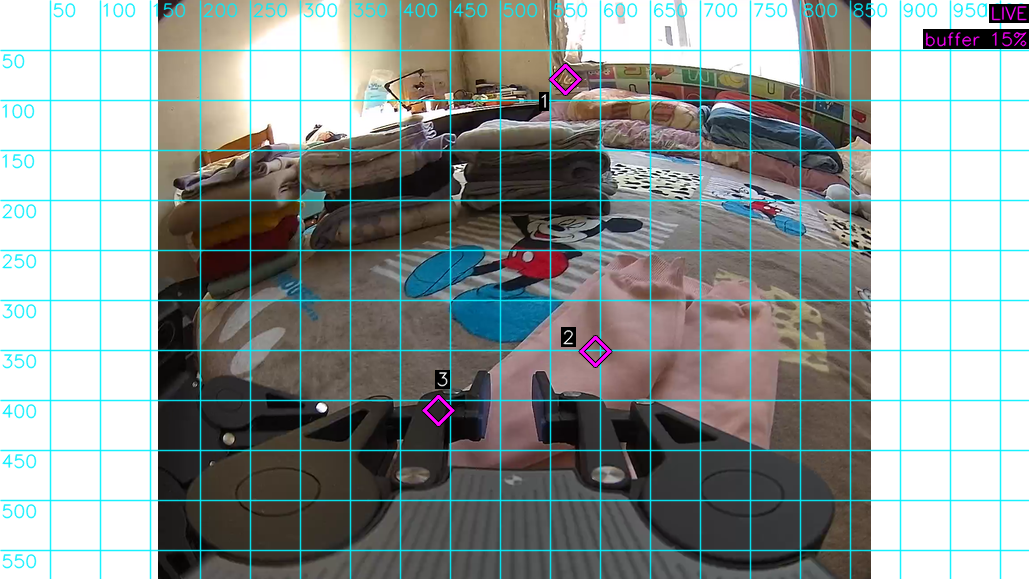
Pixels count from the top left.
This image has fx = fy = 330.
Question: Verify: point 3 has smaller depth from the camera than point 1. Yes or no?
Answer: Yes.

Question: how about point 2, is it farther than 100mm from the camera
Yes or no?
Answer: Yes.

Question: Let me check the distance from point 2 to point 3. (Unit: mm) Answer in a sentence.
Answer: My estimate is 148mm.

